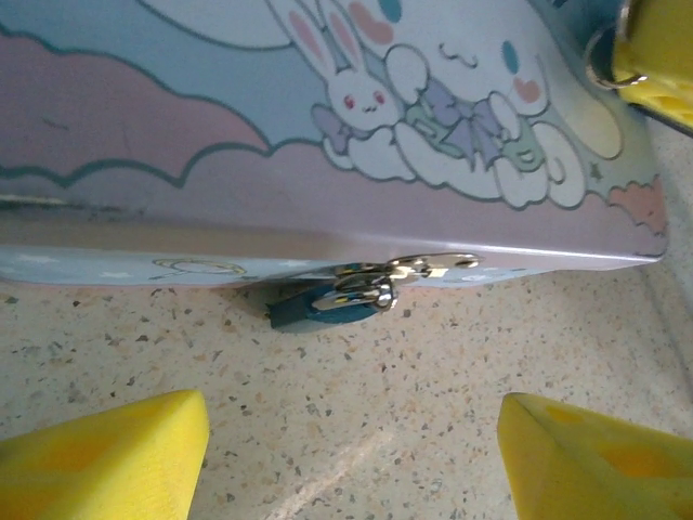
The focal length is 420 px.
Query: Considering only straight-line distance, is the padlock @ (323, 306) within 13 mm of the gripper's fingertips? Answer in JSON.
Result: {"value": false}
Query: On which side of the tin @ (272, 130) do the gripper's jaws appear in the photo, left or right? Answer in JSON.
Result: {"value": "right"}
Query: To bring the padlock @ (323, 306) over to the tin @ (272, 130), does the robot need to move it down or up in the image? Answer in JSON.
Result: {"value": "up"}
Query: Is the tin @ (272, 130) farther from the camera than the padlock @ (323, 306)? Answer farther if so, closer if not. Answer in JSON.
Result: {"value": "closer"}
